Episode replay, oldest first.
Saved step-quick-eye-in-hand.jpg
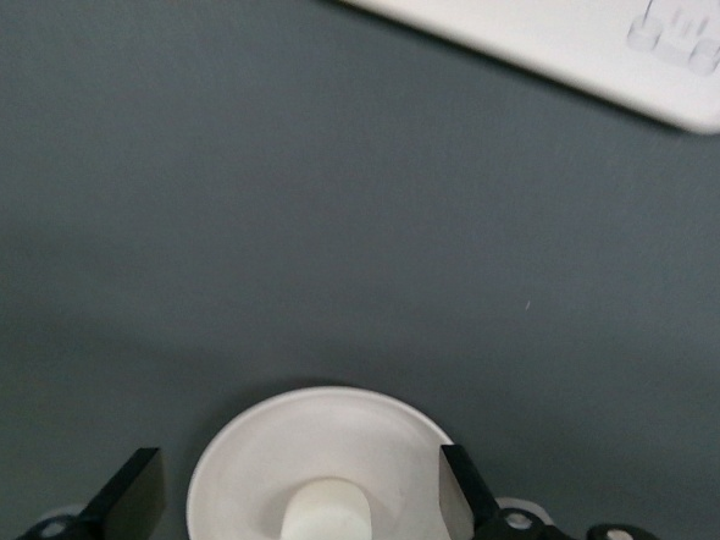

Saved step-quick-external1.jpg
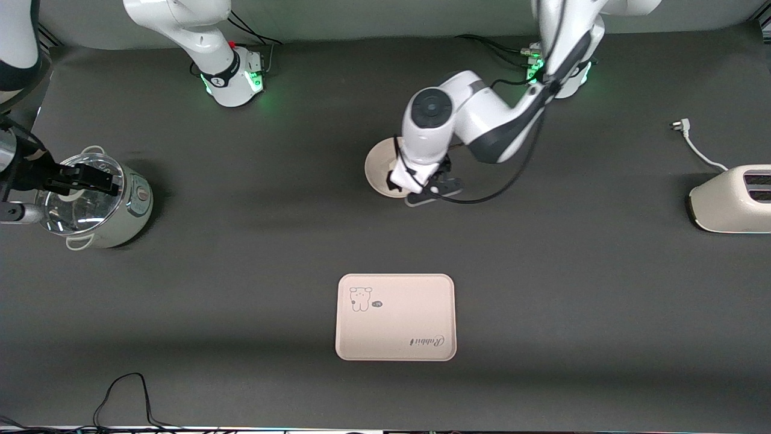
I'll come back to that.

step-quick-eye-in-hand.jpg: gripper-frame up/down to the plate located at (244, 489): Down by 9.0 cm.
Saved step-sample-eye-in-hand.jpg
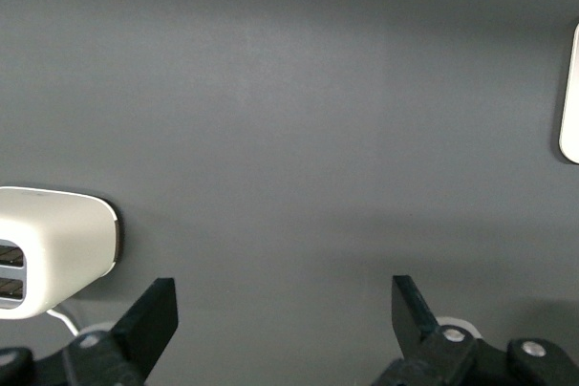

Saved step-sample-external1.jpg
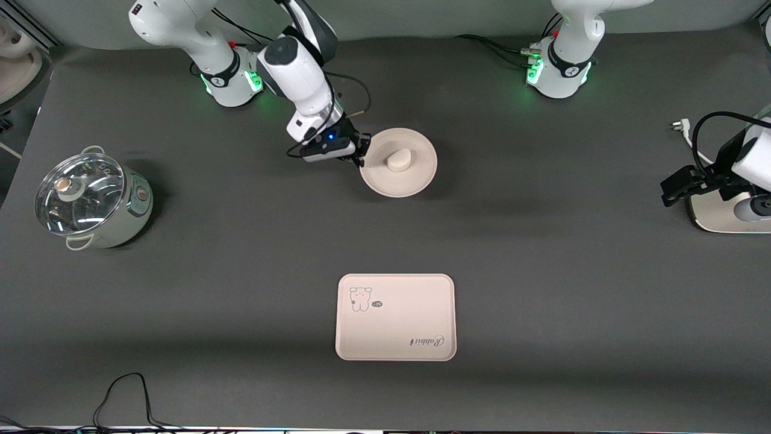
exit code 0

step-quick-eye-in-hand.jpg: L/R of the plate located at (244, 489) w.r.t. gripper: Left.
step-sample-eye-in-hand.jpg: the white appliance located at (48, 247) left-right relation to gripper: Left.
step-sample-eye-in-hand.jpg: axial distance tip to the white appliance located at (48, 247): 28.1 cm.
